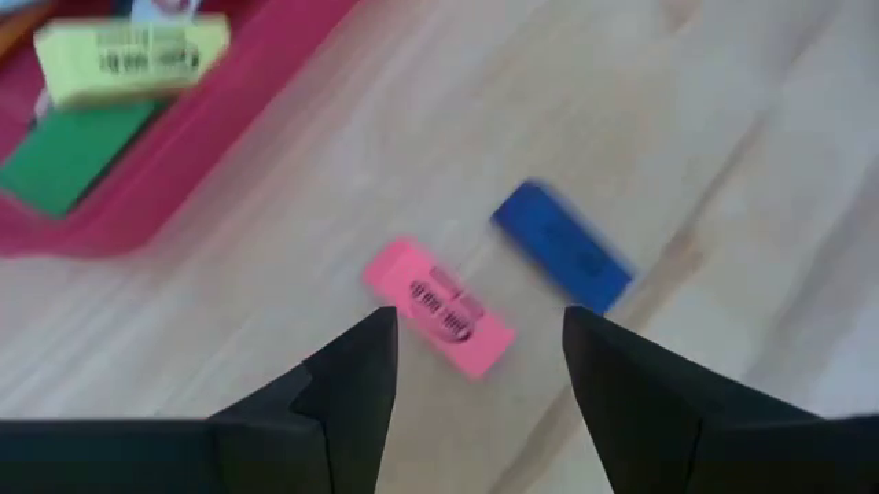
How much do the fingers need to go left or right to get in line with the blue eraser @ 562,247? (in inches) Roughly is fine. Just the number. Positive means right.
+1

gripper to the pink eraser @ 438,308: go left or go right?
left

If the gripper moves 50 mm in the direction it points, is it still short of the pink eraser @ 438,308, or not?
No

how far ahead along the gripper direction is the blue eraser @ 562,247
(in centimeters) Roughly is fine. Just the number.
4

